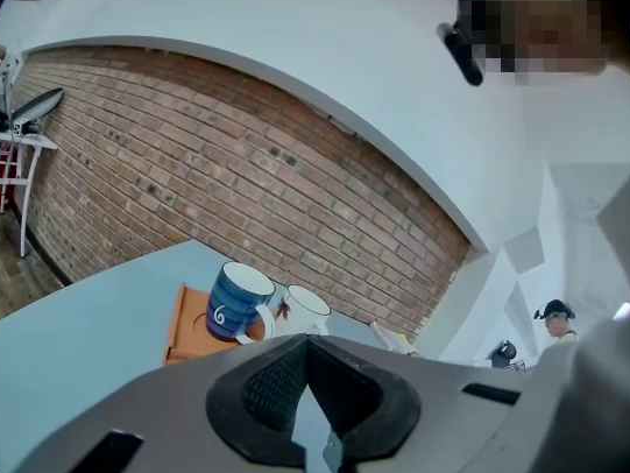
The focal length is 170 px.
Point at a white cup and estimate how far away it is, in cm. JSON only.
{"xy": [303, 311], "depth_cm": 23.5}
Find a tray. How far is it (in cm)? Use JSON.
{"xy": [189, 338], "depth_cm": 17.5}
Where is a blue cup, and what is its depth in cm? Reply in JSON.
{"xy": [241, 293], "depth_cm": 18.4}
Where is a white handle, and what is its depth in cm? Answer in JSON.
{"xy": [261, 309], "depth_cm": 19.5}
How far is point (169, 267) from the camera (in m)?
0.375
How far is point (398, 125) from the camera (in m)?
0.486
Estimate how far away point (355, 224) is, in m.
0.681
